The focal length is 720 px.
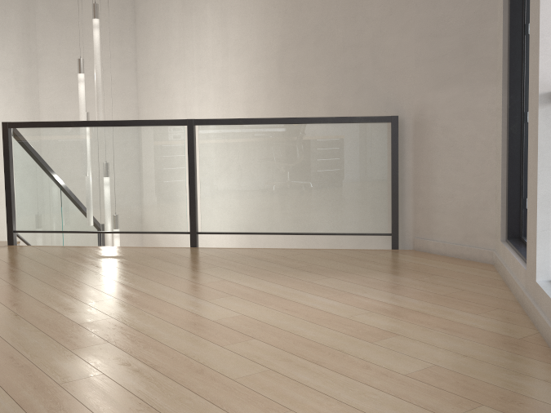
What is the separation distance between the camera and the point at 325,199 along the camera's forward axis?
5503 millimetres

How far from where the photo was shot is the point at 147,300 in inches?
159

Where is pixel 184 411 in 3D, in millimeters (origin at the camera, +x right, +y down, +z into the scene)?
(-310, 697, 2493)

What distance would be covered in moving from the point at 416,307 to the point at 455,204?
4.85 ft

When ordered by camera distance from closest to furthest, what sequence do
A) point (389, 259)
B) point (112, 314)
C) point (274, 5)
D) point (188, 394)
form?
point (188, 394), point (112, 314), point (389, 259), point (274, 5)

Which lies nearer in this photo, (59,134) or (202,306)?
(202,306)

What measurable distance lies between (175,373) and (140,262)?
2.34 meters

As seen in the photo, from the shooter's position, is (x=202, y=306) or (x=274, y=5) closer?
(x=202, y=306)

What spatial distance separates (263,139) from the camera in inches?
217

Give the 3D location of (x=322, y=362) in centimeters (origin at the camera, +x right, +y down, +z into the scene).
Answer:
(19, 63, 296)

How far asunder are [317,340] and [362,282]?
46.3 inches

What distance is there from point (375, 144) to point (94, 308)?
250 centimetres

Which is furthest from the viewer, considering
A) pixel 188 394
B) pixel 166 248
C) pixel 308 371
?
pixel 166 248

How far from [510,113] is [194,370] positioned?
8.63 feet

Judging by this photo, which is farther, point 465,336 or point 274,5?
point 274,5

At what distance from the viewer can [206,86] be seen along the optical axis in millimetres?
7675

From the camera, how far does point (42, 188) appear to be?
19.2 ft

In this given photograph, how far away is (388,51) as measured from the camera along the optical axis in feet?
17.9

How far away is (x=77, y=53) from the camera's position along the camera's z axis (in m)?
8.56

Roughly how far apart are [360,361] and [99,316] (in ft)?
4.80

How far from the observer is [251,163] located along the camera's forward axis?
5557 mm

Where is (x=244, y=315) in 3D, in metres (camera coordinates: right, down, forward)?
(-0.16, 0.55, 3.69)

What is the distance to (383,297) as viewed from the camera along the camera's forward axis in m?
4.00
